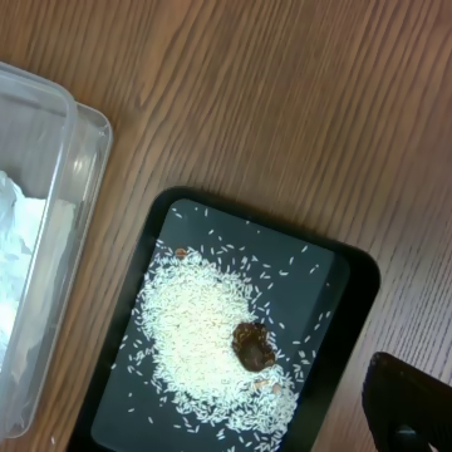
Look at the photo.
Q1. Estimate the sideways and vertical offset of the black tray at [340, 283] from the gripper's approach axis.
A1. 15.0 cm right and 12.2 cm down

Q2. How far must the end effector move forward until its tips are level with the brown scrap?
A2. ~21.2 cm

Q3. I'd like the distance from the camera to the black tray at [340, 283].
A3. ~35.4 cm

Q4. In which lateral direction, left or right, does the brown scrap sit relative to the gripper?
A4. right

